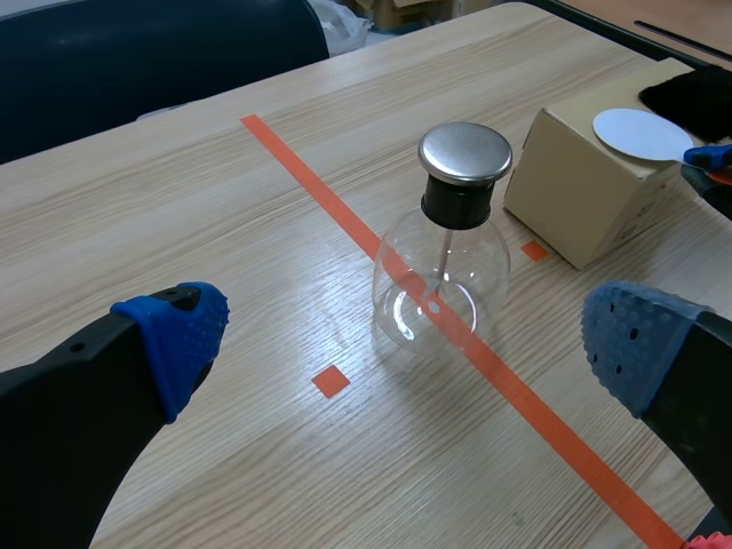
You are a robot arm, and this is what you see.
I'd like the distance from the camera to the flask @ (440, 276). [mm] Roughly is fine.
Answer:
278 mm
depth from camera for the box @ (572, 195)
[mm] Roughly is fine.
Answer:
356 mm
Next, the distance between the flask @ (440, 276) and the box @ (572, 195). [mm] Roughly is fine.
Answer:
156 mm
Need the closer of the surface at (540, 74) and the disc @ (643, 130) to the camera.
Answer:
The disc @ (643, 130)
